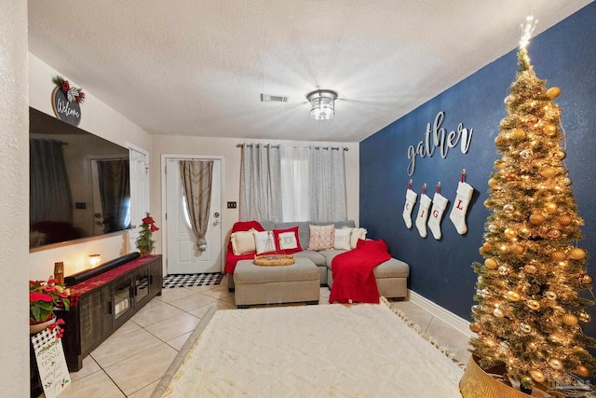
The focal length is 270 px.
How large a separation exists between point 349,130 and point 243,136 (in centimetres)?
170

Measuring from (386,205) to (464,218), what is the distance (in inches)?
61.6

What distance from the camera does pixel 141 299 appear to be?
2861mm

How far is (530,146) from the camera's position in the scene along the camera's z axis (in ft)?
4.37

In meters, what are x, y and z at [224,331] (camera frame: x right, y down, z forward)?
(-0.65, 1.17, 2.37)

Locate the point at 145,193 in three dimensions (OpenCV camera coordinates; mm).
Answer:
(-2248, -82, 3941)

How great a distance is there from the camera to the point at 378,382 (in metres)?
1.70

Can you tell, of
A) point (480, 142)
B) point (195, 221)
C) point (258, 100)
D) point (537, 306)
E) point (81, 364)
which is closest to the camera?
point (537, 306)

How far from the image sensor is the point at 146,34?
1.78 m

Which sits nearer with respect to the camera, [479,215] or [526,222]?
[526,222]

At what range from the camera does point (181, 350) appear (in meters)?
2.08

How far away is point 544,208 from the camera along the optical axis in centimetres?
129

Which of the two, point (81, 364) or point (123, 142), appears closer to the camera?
point (81, 364)

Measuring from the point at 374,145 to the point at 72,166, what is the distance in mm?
3735

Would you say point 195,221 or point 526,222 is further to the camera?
point 195,221

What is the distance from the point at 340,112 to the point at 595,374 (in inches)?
114

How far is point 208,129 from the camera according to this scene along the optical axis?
3936 mm

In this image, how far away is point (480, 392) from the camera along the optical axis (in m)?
1.46

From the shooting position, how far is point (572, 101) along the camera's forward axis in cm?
162

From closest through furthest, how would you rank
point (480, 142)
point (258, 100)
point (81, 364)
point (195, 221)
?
1. point (81, 364)
2. point (480, 142)
3. point (258, 100)
4. point (195, 221)

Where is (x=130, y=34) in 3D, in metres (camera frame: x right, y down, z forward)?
(-1.11, -1.09, 1.78)

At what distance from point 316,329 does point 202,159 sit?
10.5ft

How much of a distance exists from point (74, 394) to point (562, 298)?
108 inches
